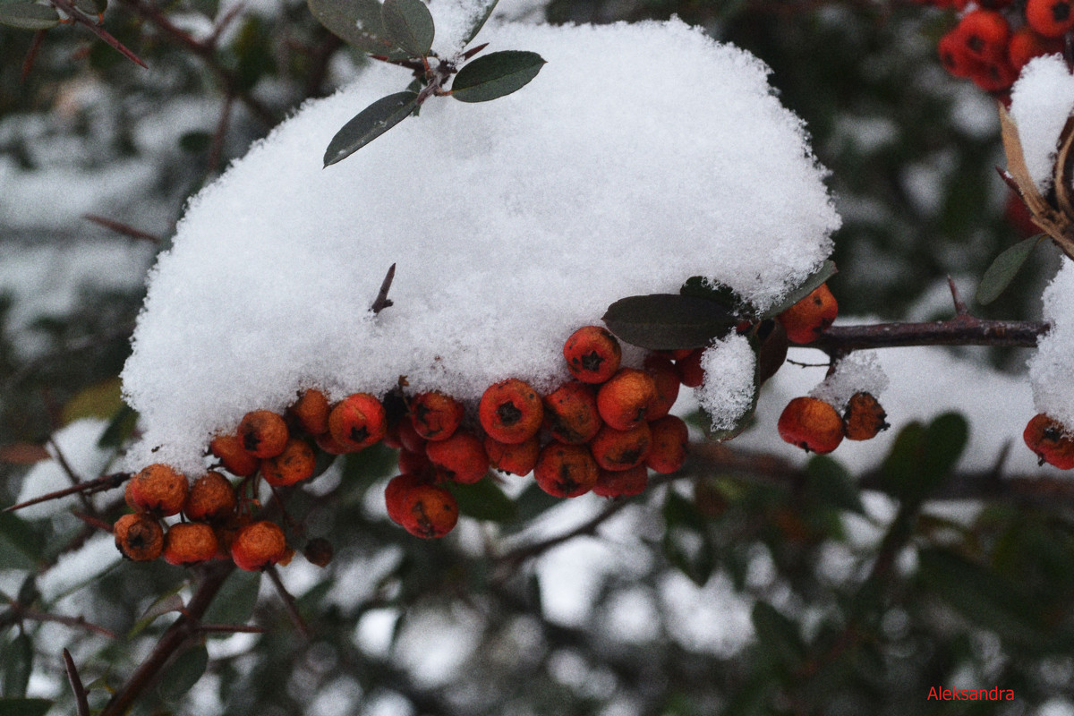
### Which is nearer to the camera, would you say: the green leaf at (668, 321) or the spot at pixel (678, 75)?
the green leaf at (668, 321)

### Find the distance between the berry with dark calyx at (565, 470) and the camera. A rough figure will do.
115 millimeters

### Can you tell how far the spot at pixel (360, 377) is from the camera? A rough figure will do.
118 millimeters

